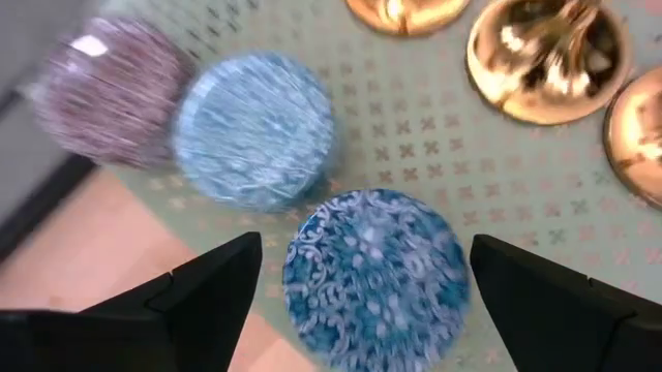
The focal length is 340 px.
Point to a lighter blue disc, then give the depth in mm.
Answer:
[253,130], 122 mm

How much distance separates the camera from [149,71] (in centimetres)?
13.4

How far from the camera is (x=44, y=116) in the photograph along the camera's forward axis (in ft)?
0.458

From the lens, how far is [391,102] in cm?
16.0

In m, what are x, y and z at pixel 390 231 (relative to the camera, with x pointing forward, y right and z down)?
(0.110, 0.018, 0.014)

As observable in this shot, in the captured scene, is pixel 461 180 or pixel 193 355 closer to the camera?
pixel 193 355

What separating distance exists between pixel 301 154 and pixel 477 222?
8.3 cm

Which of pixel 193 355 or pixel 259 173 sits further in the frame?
pixel 259 173

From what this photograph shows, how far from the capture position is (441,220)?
0.362 feet

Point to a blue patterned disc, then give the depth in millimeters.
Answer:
(374,274), 109 millimeters

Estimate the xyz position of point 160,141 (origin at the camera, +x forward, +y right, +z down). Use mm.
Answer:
(141, -73, -20)

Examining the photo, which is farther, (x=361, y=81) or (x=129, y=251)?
(x=129, y=251)

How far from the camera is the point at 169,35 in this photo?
7.15 inches

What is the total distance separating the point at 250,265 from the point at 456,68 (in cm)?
13.0

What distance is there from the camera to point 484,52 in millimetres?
152

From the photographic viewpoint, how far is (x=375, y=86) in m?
0.163

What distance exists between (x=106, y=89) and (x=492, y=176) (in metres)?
0.167

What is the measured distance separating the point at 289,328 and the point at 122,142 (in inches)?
4.12

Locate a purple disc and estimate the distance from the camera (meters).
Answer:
[112,98], 0.133 meters

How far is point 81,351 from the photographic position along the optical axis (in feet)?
0.138
